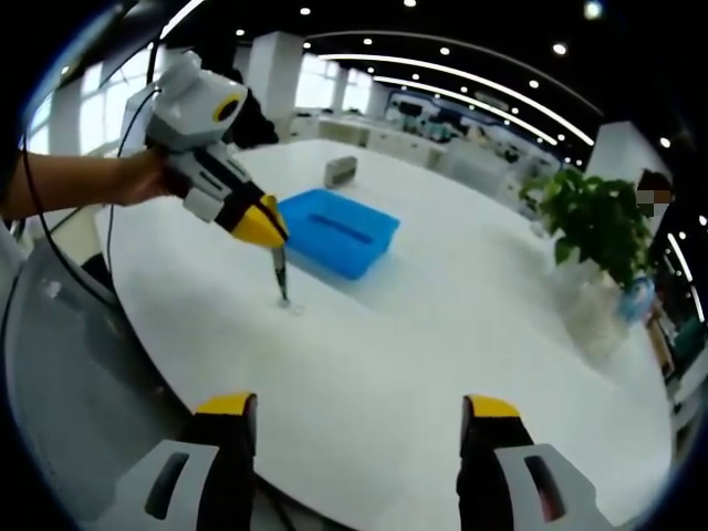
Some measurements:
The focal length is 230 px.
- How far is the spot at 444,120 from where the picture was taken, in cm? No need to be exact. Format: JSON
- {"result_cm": 395}
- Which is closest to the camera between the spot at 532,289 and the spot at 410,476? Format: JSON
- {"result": "spot at 410,476"}
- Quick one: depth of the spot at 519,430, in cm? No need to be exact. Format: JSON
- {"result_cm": 6}
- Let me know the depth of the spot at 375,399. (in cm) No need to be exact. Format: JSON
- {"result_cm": 20}
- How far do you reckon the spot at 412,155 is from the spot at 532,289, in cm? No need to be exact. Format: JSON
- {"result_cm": 239}
